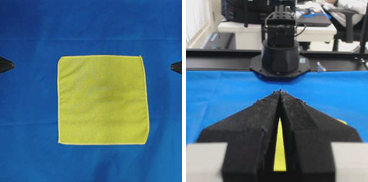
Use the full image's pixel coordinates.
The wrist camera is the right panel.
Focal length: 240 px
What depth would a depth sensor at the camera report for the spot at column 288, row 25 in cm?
74.4
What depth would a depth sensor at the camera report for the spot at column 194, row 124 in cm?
59.3
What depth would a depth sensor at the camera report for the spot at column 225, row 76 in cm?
81.4
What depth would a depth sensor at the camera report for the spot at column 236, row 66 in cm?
88.4
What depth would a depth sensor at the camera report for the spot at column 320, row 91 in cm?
73.4
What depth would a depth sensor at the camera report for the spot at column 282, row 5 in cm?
75.4
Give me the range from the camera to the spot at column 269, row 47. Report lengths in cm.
77.6
